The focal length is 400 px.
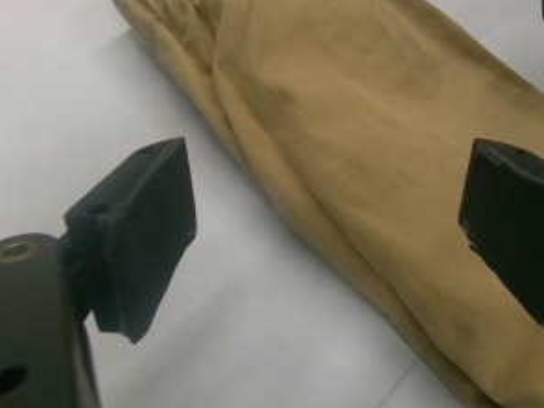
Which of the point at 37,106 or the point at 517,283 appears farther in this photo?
the point at 37,106

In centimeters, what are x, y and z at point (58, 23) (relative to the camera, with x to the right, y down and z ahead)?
(-10.9, -9.3, 21.2)

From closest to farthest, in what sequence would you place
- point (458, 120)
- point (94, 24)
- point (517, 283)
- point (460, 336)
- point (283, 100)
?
point (517, 283), point (460, 336), point (283, 100), point (458, 120), point (94, 24)

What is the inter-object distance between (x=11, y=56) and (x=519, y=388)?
0.822ft

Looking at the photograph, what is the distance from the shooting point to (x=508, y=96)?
20.2 cm

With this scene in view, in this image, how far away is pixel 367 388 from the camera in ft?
0.461

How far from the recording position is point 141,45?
0.694ft

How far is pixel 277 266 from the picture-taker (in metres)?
0.160

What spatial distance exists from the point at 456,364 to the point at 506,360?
22mm

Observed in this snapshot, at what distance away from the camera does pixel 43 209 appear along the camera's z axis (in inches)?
6.34

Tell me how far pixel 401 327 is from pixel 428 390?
0.96 inches

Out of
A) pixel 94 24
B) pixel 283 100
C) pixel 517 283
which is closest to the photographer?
pixel 517 283

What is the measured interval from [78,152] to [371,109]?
0.124 metres

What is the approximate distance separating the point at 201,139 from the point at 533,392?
0.159m

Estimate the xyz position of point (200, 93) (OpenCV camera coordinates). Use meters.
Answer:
(-0.030, -0.047, 0.171)

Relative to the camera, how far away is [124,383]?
0.134 m

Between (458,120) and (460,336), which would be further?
(458,120)

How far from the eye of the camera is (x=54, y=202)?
0.163 metres

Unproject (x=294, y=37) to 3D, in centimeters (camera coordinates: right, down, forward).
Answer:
(0.9, -6.7, 16.2)

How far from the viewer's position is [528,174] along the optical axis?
8.0cm

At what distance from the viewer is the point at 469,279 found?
128 millimetres

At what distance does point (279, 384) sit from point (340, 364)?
23mm

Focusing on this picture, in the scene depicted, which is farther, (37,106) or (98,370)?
(37,106)
